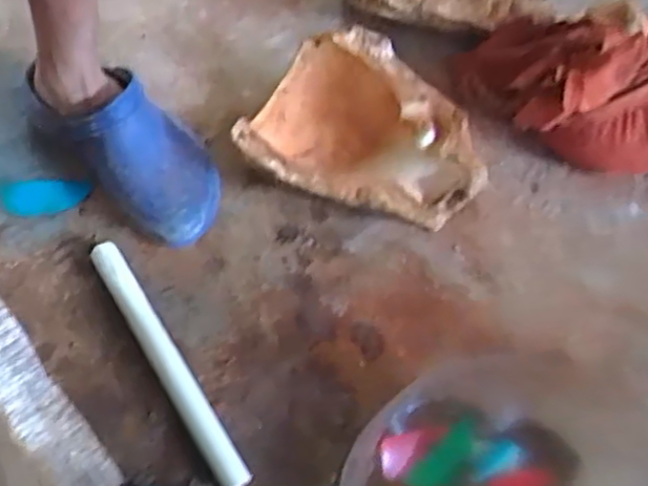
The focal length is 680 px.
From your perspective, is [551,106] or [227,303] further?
[551,106]

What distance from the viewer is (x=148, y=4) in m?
0.83

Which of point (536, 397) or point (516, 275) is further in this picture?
point (516, 275)

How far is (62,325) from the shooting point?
24.52 inches

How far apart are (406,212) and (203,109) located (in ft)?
0.86

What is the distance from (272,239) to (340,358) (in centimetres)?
13.8

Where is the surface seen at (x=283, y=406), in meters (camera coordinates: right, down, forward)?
(-0.040, 0.150, 0.617)

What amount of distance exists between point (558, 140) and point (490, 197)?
0.10 meters

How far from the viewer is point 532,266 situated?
722 millimetres

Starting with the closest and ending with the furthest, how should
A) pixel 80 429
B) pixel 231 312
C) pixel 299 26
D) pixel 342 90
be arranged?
pixel 80 429, pixel 231 312, pixel 342 90, pixel 299 26

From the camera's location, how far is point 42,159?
70.3 centimetres

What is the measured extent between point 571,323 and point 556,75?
0.25 m

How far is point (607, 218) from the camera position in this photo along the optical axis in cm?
78.0

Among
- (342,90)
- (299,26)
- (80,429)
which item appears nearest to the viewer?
(80,429)

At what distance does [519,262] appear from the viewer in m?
0.73

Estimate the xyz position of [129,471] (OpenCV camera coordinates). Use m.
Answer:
(-0.172, 0.204, 0.570)

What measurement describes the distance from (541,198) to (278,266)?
0.29 meters

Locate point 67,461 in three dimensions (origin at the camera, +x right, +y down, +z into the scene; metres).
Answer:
(-0.224, 0.193, 0.555)

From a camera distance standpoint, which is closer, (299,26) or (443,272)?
(443,272)

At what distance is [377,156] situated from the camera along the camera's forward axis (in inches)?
29.18

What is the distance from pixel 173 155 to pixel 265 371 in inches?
9.04

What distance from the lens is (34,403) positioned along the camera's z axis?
57.8cm

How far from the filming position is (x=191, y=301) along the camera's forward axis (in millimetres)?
663
